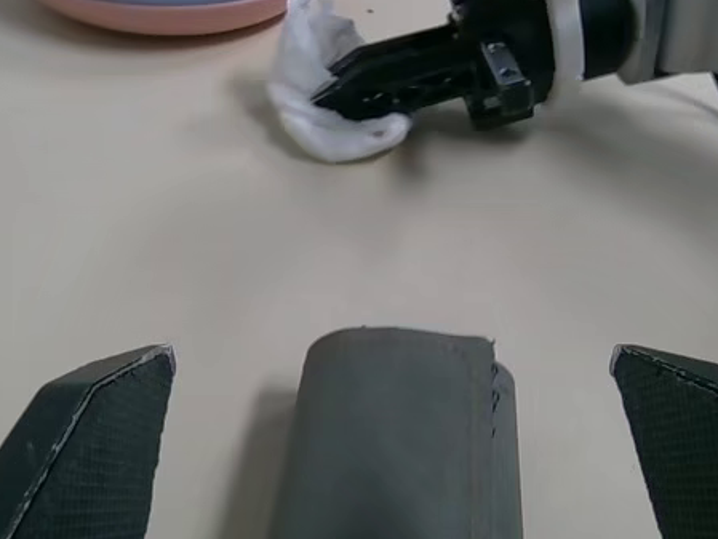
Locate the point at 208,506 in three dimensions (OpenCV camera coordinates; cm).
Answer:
(-4.3, 6.8, 17.6)

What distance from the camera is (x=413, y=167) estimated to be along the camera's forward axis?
29.9cm

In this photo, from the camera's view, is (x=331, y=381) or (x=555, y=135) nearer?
(x=331, y=381)

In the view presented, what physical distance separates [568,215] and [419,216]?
68mm

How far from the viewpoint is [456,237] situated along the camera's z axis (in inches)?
10.53

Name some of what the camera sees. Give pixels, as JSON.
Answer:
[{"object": "salmon pink plate", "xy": [152, 15]}]

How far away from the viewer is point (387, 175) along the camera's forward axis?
29.2 cm

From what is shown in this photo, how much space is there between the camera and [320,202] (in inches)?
10.81

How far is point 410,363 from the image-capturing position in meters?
0.174

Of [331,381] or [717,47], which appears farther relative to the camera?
[717,47]

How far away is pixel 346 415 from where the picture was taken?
0.538 feet

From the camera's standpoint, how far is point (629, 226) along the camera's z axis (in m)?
0.285

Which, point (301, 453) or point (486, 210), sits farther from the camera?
point (486, 210)

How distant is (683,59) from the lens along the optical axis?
0.296 m

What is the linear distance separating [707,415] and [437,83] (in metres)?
0.237

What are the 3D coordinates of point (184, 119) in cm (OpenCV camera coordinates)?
(-8.5, -7.3, 30.9)

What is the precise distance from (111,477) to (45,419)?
12mm

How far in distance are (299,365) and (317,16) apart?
0.182 meters
